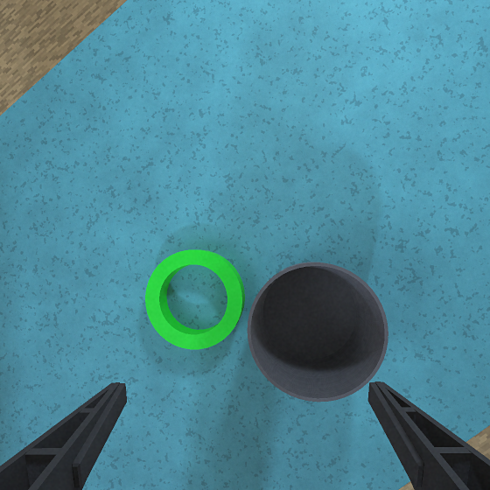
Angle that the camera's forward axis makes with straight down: 7 deg
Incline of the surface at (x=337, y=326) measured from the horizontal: 0 deg
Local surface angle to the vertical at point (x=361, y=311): 5 deg
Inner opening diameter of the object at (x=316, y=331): 11.1 cm
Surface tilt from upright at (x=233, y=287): 90 deg
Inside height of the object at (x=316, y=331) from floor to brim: 9.2 cm
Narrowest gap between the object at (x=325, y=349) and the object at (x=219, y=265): 1.7 cm
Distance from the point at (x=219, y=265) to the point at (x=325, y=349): 14.9 cm
